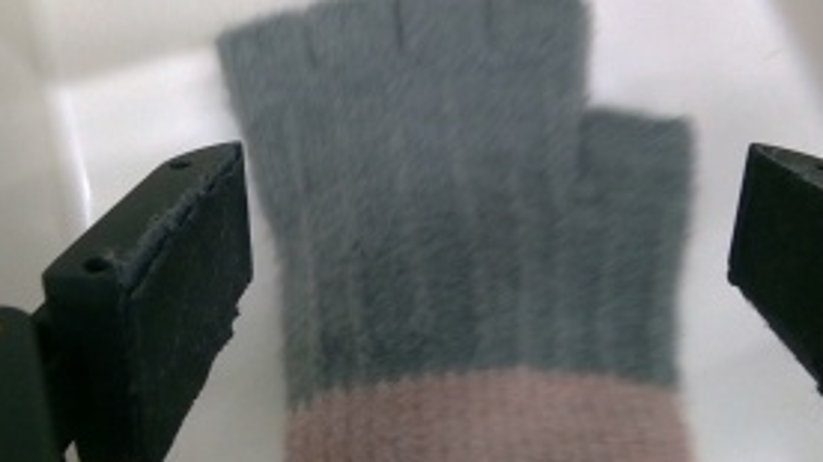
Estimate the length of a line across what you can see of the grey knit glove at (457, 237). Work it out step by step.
True size ≈ 11.0 cm
Edges: (274, 239), (685, 235)
Apparent size = √((685 - 274)² + (239 - 235)²) = 411 px
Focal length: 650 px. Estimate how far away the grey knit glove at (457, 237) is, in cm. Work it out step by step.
Distance = focal length × true size / apparent size = 650 × 11.0 / 411 = 17.4 cm
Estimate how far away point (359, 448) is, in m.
0.156
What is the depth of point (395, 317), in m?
0.166
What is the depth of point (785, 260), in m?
0.086
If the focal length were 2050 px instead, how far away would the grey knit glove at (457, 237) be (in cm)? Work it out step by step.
Distance = focal length × true size / apparent size = 2050 × 11.0 / 411 = 54.9 cm
